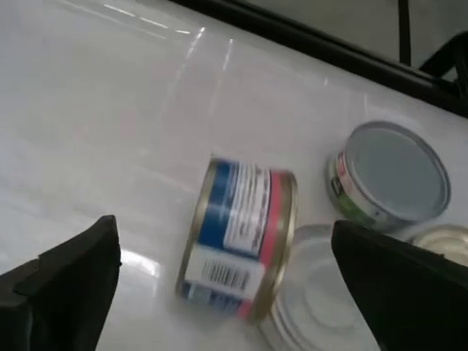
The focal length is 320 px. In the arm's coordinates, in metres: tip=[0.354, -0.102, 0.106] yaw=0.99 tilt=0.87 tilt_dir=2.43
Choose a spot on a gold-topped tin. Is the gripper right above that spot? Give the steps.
Gold-topped tin: pixel (466, 243)
Spot straight below the gripper: (194, 283)
Error right in the image ~ 0.196 m
Error up in the image ~ 0.031 m
Image right, in the arm's axes = (cos(yaw), sin(yaw)) = (cos(0.99), sin(0.99)) = (0.549, 0.836)
Image up, in the arm's axes = (-sin(yaw), cos(yaw)) = (-0.836, 0.549)
Move = error right * image right + error up * image up = 0.196 * (0.549, 0.836) + 0.031 * (-0.836, 0.549) = (0.082, 0.181) m
Target = tip + move = (0.354, -0.102) + (0.082, 0.181) = (0.436, 0.079) m
Distance to move = sqrt(0.082**2 + 0.181**2) = 0.199 m
Lined up (within 0.02 m)? 0.199 >= 0.02, so no
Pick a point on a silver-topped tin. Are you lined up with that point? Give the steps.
Silver-topped tin: pixel (391, 182)
Spot straight below the gripper: (194, 283)
Error right in the image ~ 0.135 m
Error up in the image ~ 0.066 m
Image right, in the arm's axes = (cos(yaw), sin(yaw)) = (cos(0.99), sin(0.99)) = (0.549, 0.836)
Image up, in the arm's axes = (-sin(yaw), cos(yaw)) = (-0.836, 0.549)
Move = error right * image right + error up * image up = 0.135 * (0.549, 0.836) + 0.066 * (-0.836, 0.549) = (0.019, 0.149) m
Target = tip + move = (0.354, -0.102) + (0.019, 0.149) = (0.373, 0.047) m
Distance to move = sqrt(0.019**2 + 0.149**2) = 0.150 m
Lined up (within 0.02 m)? 0.150 >= 0.02, so no
